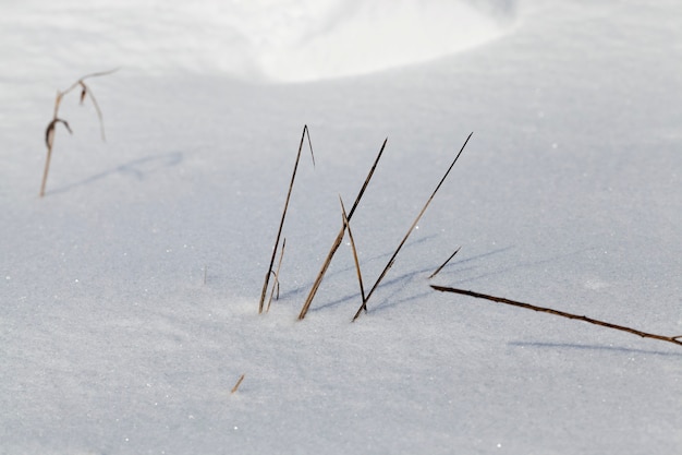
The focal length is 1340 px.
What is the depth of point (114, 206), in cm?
138.2
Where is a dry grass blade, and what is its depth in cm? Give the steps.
Position in the image: (408, 235)
Edge pixels: (353, 320), (471, 134)
Size in the image = sqrt((471 - 353)^2 + (320 - 134)^2) = 220 px
Real size ≈ 18.0 cm
Depth = focal length * real size / size in the image = 1340 * 18.0 / 220 = 109.6 cm
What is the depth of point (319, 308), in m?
1.12
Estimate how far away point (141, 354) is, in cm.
105.2
